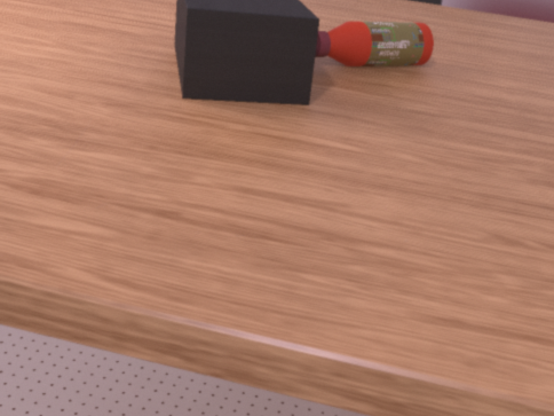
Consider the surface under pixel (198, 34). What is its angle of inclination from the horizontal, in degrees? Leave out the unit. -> 90
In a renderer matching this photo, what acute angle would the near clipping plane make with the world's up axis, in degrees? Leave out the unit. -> 25
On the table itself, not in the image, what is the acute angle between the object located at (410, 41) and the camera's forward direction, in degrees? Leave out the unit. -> 61
